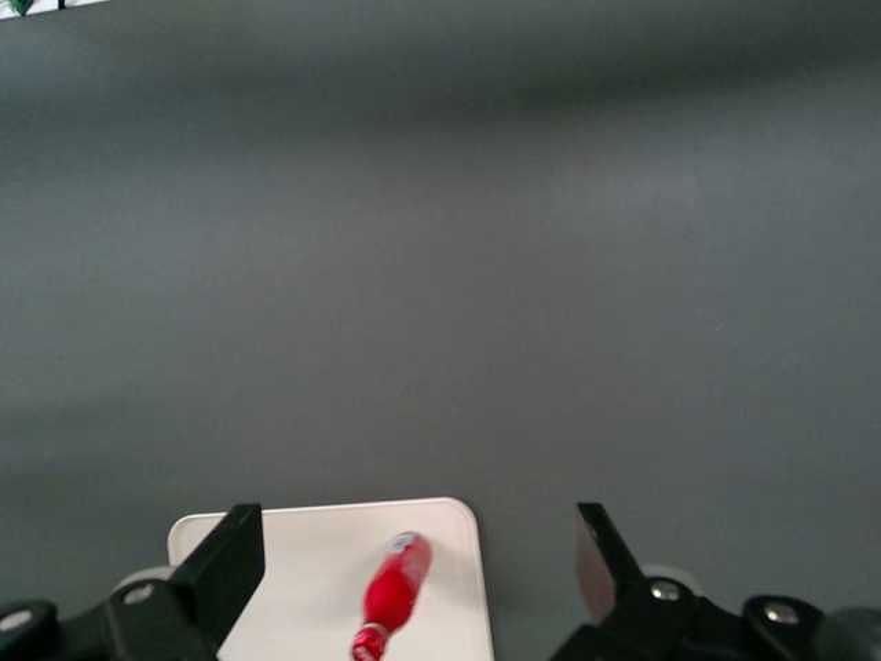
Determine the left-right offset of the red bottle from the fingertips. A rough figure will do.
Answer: 4 centimetres left to line up with the red bottle.
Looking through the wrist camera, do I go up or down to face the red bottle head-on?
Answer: It's down.
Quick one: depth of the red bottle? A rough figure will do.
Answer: The camera is 49 centimetres from the red bottle.
